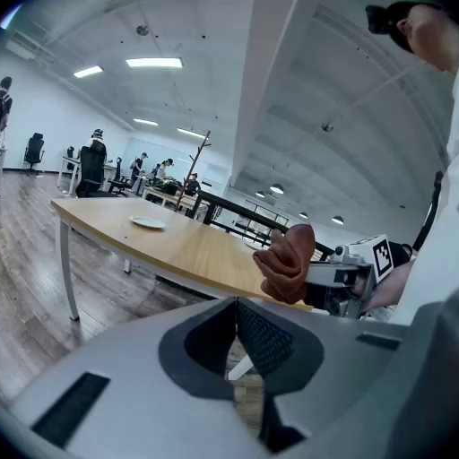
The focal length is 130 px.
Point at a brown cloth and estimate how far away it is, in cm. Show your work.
Location: (283, 265)
Endpoints: (253, 255), (308, 266)
Size in pixels = sqrt((308 - 253)^2 + (266 - 255)^2) = 56 px
Actual size ≈ 7.0 cm
Depth = focal length * actual size / size in pixels = 130 * 7.0 / 56 = 16.2 cm
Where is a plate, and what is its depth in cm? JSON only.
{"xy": [146, 222], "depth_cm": 58.9}
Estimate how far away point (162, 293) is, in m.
1.122
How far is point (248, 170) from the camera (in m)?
5.922
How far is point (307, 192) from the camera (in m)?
5.903
